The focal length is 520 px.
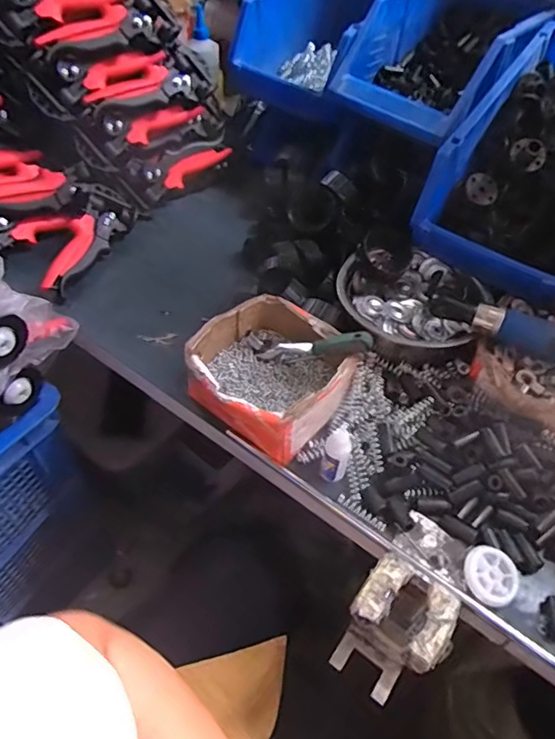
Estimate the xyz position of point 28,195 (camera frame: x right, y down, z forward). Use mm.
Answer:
(-358, -250, 747)

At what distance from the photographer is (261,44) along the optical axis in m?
0.89

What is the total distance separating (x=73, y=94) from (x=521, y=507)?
804 mm

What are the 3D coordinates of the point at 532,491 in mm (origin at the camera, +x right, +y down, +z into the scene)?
(250, 119, 509)

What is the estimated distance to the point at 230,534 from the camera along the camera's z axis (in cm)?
59.9

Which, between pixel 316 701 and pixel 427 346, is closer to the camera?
pixel 427 346

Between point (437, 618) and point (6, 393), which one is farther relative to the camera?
point (6, 393)

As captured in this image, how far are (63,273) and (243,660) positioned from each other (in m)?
0.53

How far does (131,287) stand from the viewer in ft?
2.38

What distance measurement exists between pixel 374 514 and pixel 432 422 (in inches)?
4.70

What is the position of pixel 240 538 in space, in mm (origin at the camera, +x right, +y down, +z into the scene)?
(-41, 190, 583)

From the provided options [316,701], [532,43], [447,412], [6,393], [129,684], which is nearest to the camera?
[129,684]

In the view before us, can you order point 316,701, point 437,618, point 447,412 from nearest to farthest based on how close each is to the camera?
point 437,618
point 447,412
point 316,701

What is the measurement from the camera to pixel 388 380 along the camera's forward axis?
60.1cm

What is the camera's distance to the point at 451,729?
0.61 meters

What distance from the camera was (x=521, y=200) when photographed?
2.113ft

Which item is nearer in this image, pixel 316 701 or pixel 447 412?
pixel 447 412

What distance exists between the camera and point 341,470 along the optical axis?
1.770 feet

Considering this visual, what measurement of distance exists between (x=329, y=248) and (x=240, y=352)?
21.5 cm

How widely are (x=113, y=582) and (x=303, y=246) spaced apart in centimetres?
75.0

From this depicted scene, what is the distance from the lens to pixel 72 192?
2.536 ft

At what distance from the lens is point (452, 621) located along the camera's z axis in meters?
0.43

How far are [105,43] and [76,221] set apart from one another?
0.27 metres
